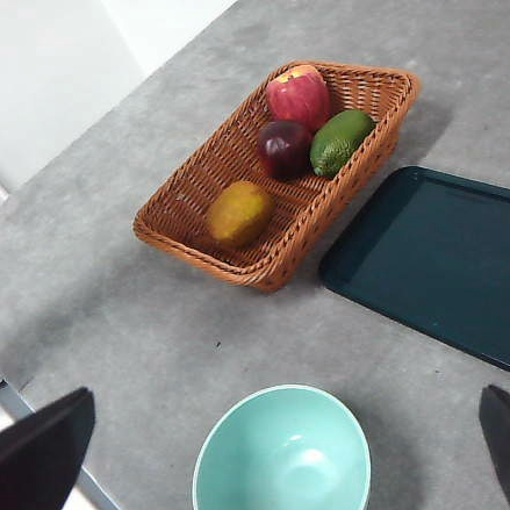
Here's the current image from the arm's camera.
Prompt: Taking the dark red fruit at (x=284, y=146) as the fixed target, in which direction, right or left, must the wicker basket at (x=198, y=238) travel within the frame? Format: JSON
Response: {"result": "right"}

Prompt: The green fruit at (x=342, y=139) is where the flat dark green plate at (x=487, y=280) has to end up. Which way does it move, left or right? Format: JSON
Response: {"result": "left"}

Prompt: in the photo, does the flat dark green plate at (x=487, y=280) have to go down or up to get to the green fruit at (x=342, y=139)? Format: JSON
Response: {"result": "up"}

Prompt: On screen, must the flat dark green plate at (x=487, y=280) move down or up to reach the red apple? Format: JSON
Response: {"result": "up"}

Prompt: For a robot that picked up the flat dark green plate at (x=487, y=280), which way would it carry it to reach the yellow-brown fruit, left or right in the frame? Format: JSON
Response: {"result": "left"}

